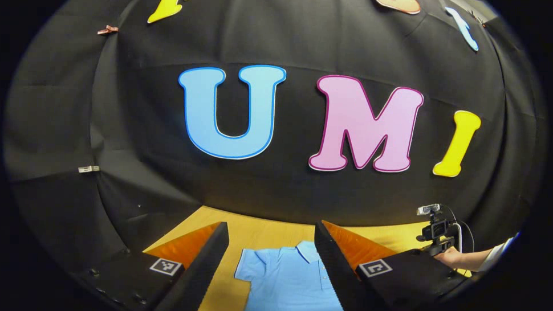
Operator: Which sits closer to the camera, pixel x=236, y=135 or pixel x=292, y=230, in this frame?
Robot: Pixel x=236, y=135
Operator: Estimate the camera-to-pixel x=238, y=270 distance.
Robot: 428 mm
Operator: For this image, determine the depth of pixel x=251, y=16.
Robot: 382 mm
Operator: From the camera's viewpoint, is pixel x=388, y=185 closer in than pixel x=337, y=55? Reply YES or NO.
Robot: NO
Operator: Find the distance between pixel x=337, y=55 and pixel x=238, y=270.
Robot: 739 mm
